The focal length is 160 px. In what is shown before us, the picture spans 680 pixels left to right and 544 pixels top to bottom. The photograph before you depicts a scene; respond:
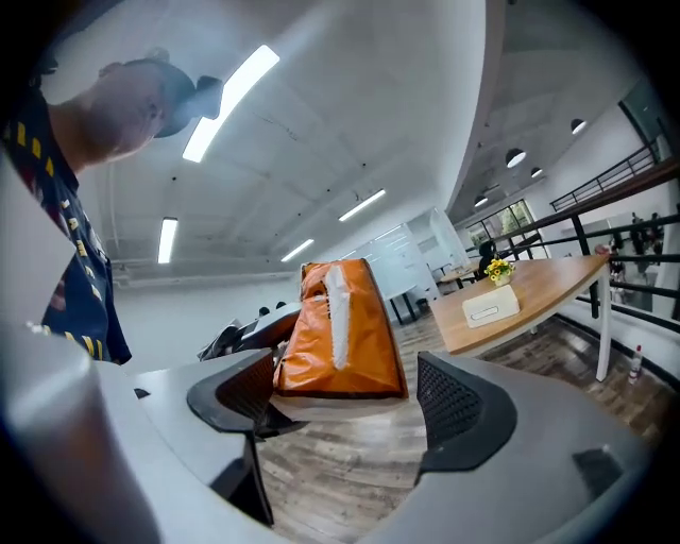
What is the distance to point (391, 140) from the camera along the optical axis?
8.527 ft

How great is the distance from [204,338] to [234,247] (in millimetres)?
2500

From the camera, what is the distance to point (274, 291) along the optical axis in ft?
16.07

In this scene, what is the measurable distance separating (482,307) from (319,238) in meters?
4.76

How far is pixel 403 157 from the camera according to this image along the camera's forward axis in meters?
3.12

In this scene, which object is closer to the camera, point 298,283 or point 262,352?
point 262,352

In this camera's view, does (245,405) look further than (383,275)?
No

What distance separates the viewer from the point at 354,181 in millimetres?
3535

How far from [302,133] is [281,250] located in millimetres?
3649

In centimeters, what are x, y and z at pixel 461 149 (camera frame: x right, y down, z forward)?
(150.4, -155.3, 143.4)

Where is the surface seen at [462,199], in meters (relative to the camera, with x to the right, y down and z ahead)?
(4.208, -2.562, 4.532)

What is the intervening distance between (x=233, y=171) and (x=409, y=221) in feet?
13.12

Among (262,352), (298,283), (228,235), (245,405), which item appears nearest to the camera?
(245,405)

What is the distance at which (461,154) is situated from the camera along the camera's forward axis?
1511 millimetres

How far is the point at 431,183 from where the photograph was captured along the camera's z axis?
343.1 centimetres

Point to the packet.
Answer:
(340, 328)

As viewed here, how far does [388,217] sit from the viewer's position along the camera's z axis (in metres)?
4.10

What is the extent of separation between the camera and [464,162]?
5.266ft
